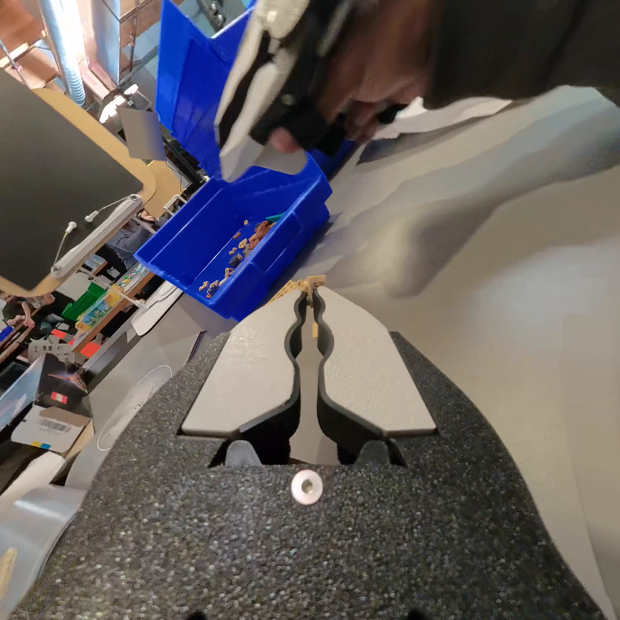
Seen from the camera, the surface at 202,145 lies at a depth of 48.1 cm.
Checking the surface at 159,200 against the surface at 17,291, the one with less depth is the surface at 17,291.
The surface at 617,254 appears at a camera distance of 13.5 cm.
A string stretched from the surface at 617,254 to the surface at 357,102 would measure 18.7 cm.
The surface at 383,343 sits 9.0 cm from the camera.
The surface at 357,102 has a depth from the camera of 19.5 cm.
Relative to the camera, the surface at 493,196 sits at a depth of 20.7 cm.
Between the surface at 493,196 and the surface at 383,343, the distance is 19.7 cm.
